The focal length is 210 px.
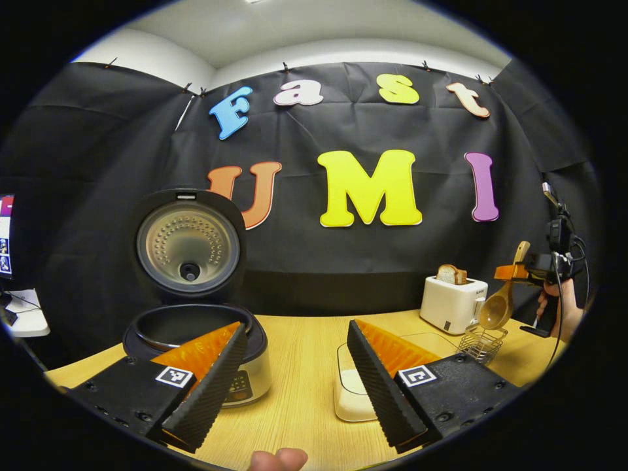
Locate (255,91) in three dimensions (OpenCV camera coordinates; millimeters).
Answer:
(-289, -857, 801)

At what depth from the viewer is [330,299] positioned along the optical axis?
681 millimetres

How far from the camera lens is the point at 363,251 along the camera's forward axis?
66.2 centimetres

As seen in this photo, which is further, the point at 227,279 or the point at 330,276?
the point at 330,276

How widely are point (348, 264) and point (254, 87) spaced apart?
1.092m

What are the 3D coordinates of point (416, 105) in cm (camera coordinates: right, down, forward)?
(43.3, -60.7, 61.9)

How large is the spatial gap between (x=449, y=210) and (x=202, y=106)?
1358 mm

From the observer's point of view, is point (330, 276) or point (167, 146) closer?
point (330, 276)

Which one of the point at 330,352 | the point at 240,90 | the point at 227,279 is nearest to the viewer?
the point at 227,279

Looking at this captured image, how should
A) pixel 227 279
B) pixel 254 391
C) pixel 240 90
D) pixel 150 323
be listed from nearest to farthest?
1. pixel 254 391
2. pixel 150 323
3. pixel 227 279
4. pixel 240 90

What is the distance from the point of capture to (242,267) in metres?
0.388

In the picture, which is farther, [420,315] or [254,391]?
[420,315]

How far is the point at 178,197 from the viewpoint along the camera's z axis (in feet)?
0.913

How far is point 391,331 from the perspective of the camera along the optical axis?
0.519 m

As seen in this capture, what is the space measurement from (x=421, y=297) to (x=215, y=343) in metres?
0.748

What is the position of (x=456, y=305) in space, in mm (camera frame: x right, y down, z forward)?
(373, 203, 417)

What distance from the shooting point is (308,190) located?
704mm

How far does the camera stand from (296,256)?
68.5 cm

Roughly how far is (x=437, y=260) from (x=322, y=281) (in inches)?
16.13

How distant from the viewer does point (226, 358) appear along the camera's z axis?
0.295ft

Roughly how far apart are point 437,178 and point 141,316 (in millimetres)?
897

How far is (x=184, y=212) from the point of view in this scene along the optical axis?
30.0 centimetres

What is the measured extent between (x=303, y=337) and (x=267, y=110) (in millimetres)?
1030
